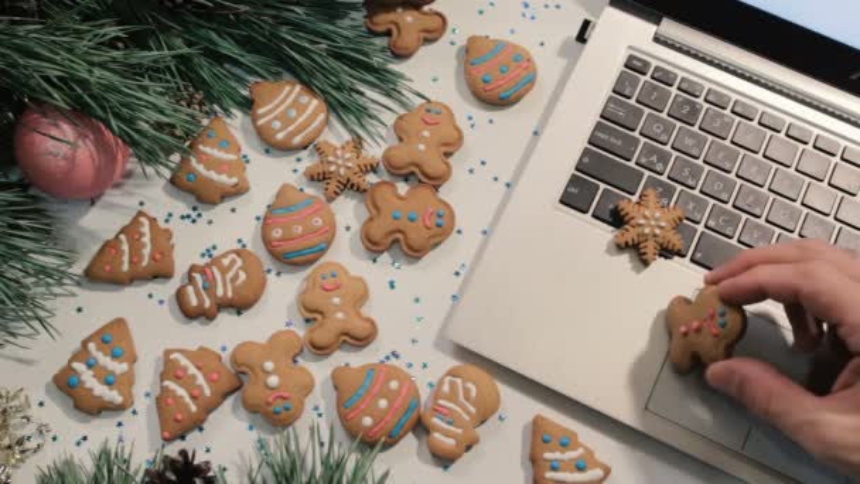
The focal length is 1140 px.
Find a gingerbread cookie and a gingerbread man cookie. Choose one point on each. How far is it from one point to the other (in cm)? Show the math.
Gingerbread cookie: at (101, 371), depth ≈ 64.4 cm
Gingerbread man cookie: at (273, 378), depth ≈ 64.1 cm
Offset in the image plane ≈ 9.8 cm
Depth offset = 64.4 - 64.1 = 0.3 cm
Distance = √(offset in the image plane² + depth offset²) = √(9.8² + 0.3²) = 9.8 cm
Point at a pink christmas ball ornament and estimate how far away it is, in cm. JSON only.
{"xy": [68, 153], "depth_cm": 61.2}
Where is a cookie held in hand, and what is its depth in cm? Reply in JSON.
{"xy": [703, 330], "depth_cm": 61.6}
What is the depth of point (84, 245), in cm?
66.9
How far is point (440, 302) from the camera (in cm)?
66.8
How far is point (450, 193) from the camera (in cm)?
68.4
